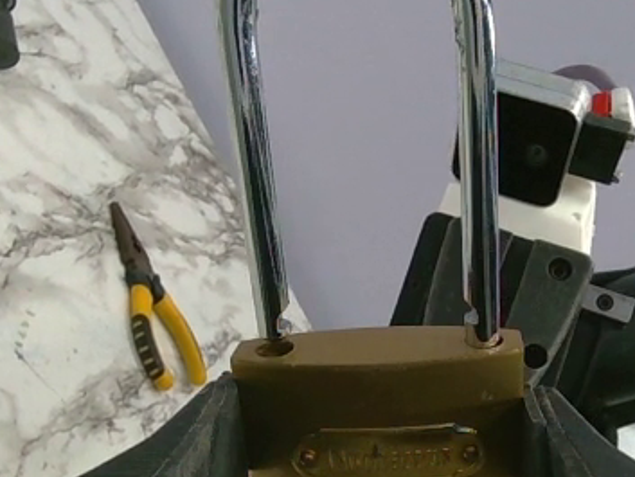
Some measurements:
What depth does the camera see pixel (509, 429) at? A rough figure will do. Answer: From the viewpoint of this photo, pixel (509, 429) is 13 centimeters away.
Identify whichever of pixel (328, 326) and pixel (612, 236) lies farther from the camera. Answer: In this photo, of pixel (328, 326) and pixel (612, 236), the more distant one is pixel (328, 326).
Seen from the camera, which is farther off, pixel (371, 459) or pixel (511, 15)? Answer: In this photo, of pixel (371, 459) and pixel (511, 15), the more distant one is pixel (511, 15).
